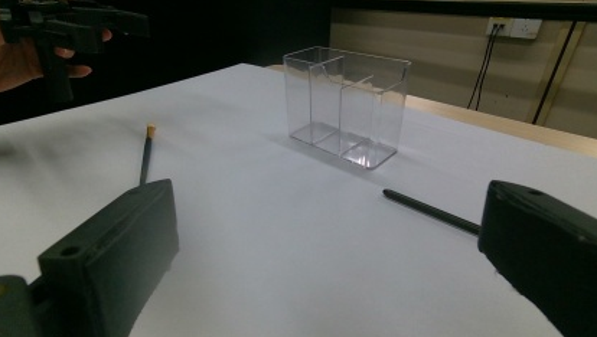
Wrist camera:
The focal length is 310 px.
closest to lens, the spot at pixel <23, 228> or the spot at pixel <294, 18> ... spot at pixel <23, 228>
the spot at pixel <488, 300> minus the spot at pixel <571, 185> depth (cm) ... -9.5
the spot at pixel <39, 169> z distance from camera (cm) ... 35.8
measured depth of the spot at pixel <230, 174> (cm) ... 33.2
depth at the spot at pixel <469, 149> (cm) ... 35.5
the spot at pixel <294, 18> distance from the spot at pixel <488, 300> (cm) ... 127.8
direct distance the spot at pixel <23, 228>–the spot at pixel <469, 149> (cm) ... 45.1
